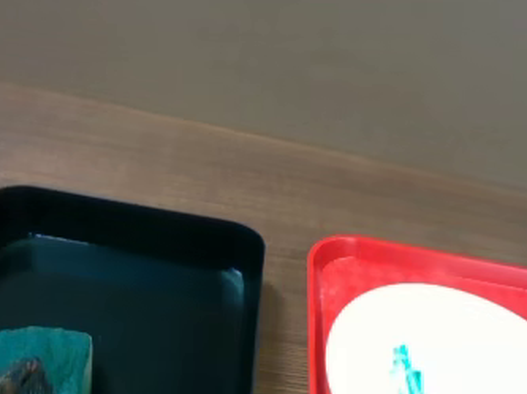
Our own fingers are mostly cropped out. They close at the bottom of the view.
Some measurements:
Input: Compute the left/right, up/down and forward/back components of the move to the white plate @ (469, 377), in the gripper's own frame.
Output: Right by 10.7cm, down by 18.4cm, forward by 18.8cm
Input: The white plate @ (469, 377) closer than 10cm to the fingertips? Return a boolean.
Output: False
